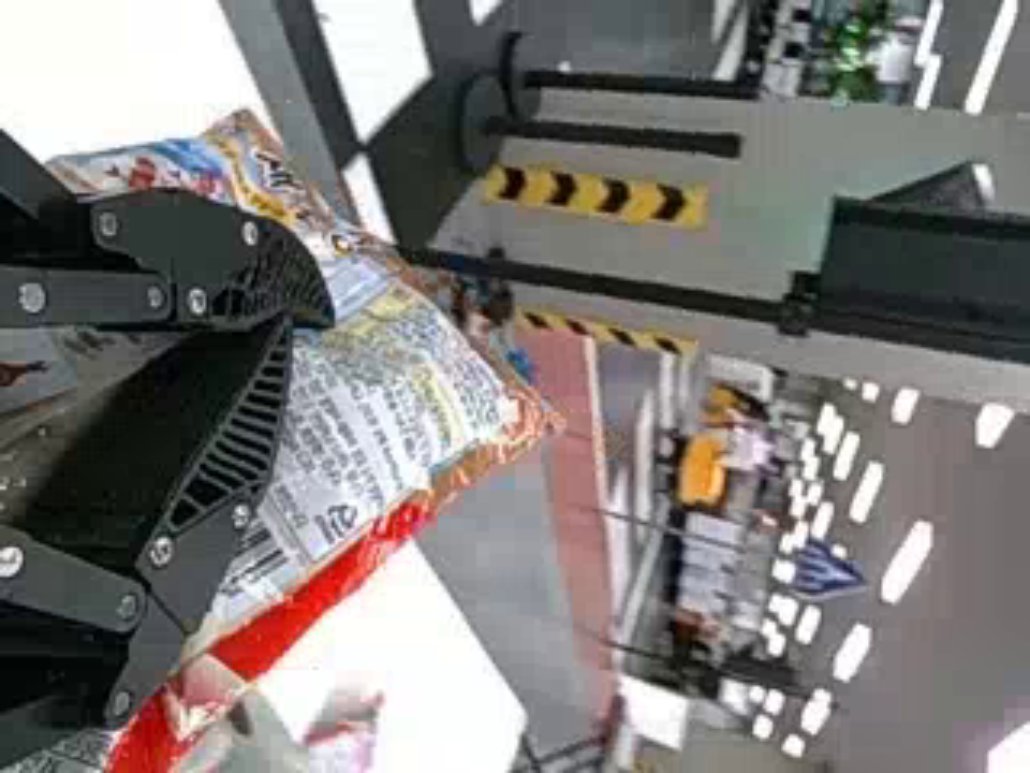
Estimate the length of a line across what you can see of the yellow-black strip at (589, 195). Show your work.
Actual size ≈ 79.8 cm
Opposite edges: (484, 184), (708, 209)
Apparent size = √((708 - 484)² + (209 - 184)²) = 225 px
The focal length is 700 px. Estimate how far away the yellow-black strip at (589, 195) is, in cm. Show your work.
Distance from the camera = focal length · actual size / apparent size = 700 · 79.8 / 225 = 248.3 cm
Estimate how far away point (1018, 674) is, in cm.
425.7
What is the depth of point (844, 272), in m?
1.478
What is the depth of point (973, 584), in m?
4.957
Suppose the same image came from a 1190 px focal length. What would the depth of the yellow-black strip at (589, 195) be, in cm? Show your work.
Distance from the camera = focal length · actual size / apparent size = 1190 · 79.8 / 225 = 422.1 cm
